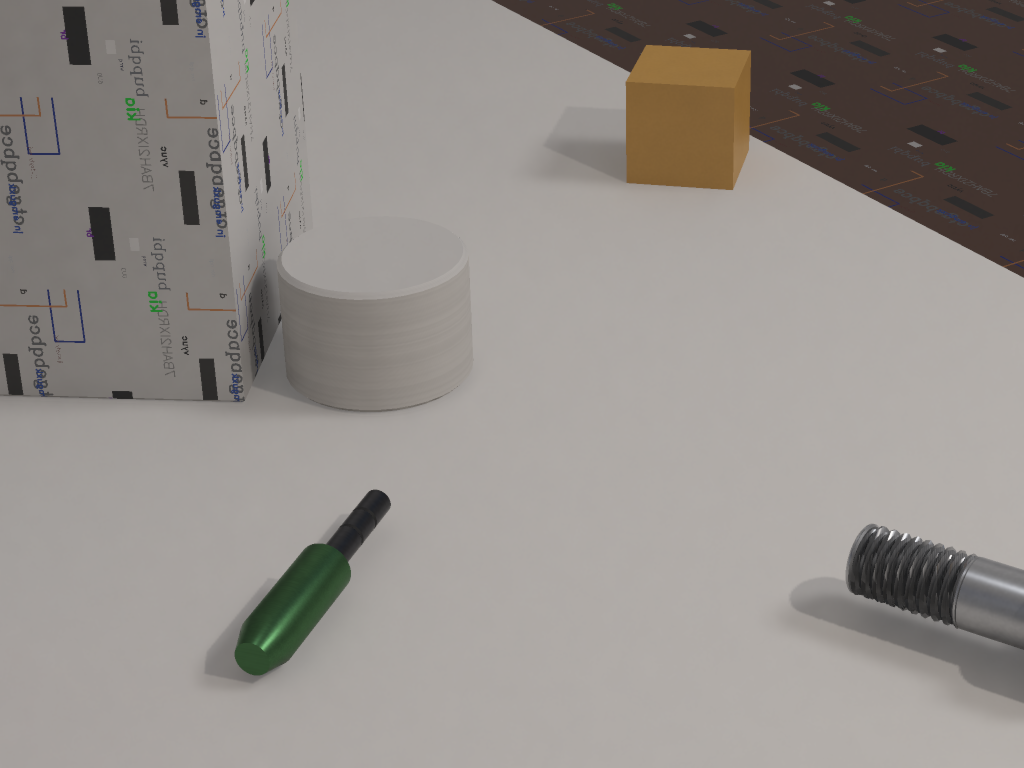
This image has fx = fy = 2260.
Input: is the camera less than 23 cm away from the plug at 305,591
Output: no
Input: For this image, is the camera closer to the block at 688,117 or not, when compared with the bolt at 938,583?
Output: no
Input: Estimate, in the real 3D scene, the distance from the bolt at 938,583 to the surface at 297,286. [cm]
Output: 18.1 cm
